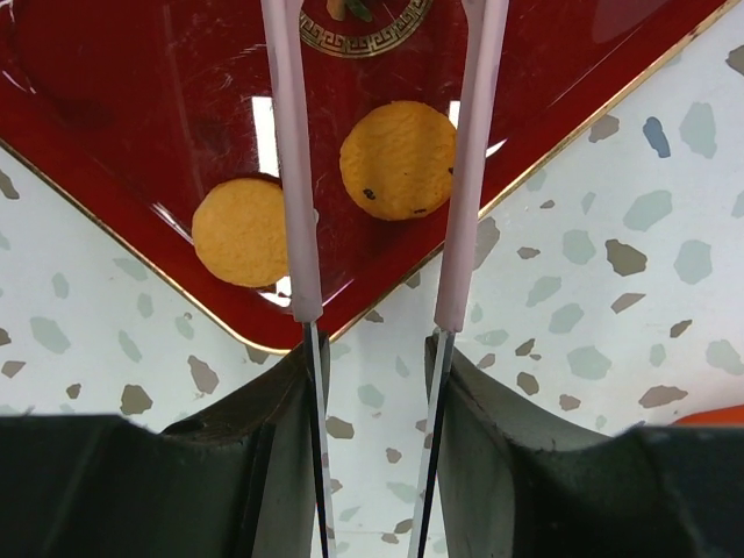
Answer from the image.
1. Check whether the end effector's approach axis comes within 40 mm of the red tray at (135,101).
no
2. How far laterally do the gripper fingers have to travel to be aligned with the gold emblem at (360,45)?
5 mm left
3. if the hand moves 34 mm straight ahead, does it still fall short of the red tray at (135,101)
yes
